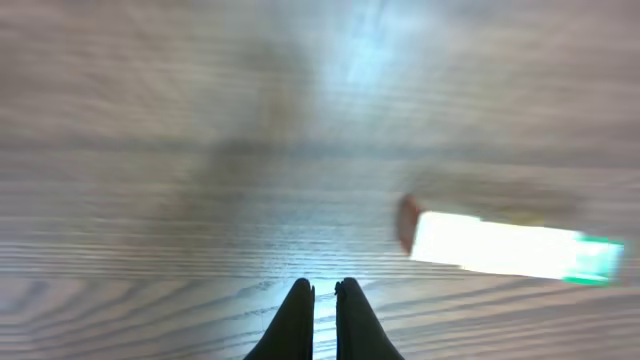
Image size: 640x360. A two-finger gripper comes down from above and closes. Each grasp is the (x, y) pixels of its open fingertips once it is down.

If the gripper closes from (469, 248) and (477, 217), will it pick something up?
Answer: No

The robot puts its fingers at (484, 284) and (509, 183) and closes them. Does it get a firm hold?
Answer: Yes

